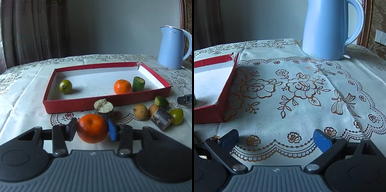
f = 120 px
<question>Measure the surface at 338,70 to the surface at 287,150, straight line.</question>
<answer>259 millimetres</answer>
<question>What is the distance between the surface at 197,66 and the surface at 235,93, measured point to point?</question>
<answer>169 millimetres</answer>
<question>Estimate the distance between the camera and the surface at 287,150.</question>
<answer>140 millimetres</answer>
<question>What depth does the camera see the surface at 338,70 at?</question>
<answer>317 millimetres</answer>
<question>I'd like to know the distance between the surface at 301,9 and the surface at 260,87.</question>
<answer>837 millimetres</answer>
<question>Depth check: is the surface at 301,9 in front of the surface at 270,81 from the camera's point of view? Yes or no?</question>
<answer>no</answer>
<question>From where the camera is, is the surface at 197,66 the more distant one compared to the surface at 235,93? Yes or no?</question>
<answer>yes</answer>
